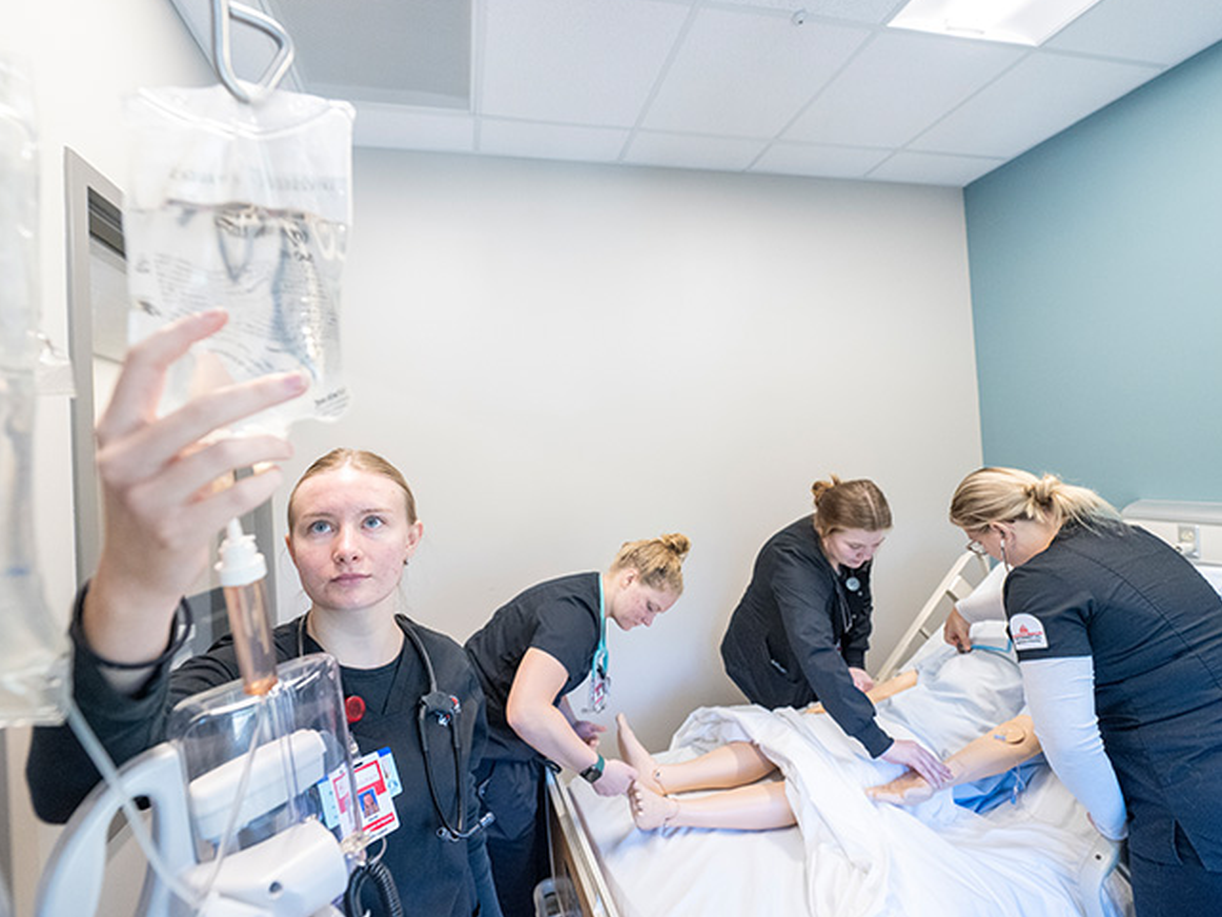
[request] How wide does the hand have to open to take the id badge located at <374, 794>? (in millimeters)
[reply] about 46 mm
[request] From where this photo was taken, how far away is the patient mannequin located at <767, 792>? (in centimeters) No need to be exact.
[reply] about 147 cm
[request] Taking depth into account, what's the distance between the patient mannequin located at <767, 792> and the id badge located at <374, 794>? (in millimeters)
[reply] about 923 mm
